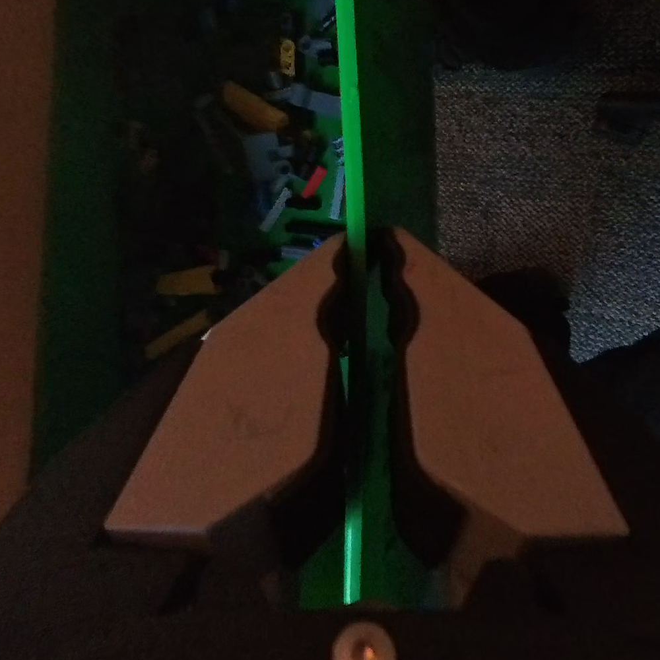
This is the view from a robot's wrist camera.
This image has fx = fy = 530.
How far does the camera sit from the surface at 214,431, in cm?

8.0 cm.

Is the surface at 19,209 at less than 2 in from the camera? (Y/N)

N

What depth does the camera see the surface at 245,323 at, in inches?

Its depth is about 4.0 in.

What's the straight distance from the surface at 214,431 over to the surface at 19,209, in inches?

Close to 3.9 in.

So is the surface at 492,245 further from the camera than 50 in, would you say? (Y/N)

N

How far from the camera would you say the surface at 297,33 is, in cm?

22.2 cm or so.

